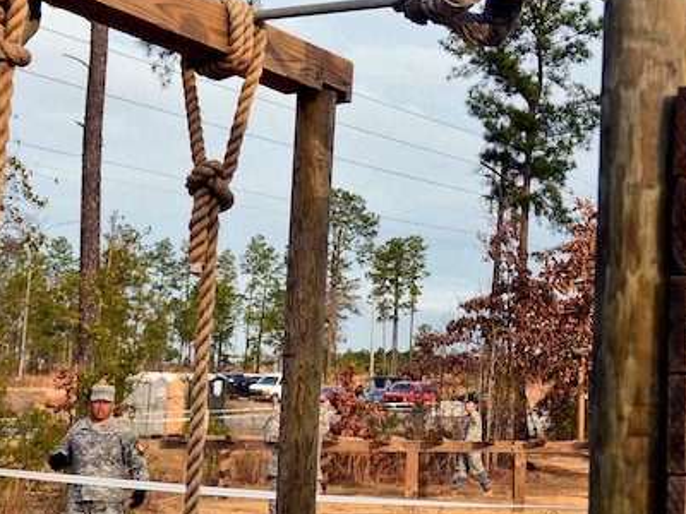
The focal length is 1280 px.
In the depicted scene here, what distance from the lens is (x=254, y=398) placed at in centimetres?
3957

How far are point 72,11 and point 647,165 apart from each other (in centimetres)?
246

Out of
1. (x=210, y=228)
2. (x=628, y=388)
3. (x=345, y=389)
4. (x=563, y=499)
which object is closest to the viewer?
(x=628, y=388)

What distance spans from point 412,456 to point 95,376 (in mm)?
5488

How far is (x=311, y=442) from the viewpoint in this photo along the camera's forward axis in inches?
190

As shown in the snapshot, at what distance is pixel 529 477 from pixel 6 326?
1009 cm

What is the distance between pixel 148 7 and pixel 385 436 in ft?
55.2

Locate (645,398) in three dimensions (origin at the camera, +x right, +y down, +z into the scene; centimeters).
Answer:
(48, 22, 202)

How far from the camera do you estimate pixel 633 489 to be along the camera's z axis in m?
2.03

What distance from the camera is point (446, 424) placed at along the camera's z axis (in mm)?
23897

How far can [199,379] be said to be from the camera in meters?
4.17

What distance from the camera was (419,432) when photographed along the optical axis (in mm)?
22476

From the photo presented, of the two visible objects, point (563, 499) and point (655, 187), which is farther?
point (563, 499)

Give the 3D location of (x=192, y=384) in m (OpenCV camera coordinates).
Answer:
(-0.46, 0.39, 4.18)

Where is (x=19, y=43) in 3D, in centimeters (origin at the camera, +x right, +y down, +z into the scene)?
(-88, -59, 361)

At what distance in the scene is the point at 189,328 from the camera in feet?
126

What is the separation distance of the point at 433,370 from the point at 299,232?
1858 cm

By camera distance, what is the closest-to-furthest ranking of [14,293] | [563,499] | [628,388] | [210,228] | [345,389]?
[628,388], [210,228], [14,293], [563,499], [345,389]

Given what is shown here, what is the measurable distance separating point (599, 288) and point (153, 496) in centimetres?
1290

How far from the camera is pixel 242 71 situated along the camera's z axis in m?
4.37

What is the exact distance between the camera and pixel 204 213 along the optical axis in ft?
13.9

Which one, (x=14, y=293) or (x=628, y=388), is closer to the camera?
(x=628, y=388)

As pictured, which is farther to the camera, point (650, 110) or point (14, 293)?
point (14, 293)
